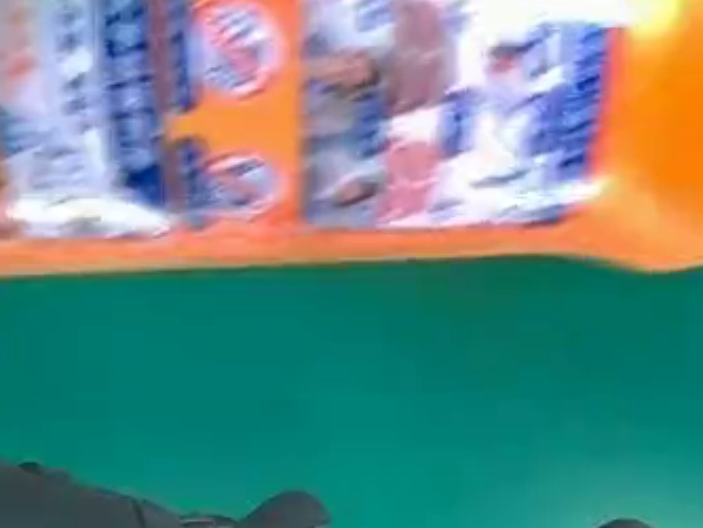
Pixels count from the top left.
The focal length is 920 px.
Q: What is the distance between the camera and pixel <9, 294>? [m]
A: 0.24
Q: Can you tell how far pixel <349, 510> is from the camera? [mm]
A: 289
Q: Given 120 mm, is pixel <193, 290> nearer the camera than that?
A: No
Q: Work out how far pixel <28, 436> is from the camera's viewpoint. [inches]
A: 11
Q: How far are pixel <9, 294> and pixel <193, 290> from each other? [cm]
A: 5
